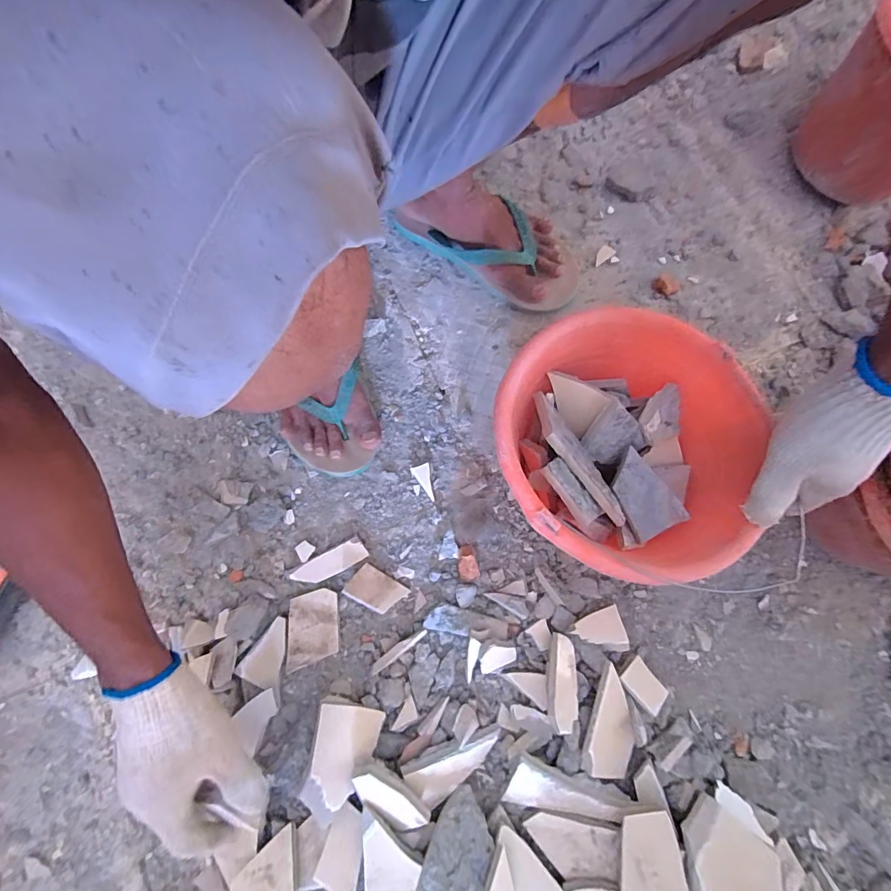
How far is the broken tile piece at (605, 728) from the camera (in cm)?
46.7
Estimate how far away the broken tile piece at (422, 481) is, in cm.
53.5
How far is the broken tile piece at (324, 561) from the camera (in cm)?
51.2
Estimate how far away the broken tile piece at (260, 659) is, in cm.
49.2
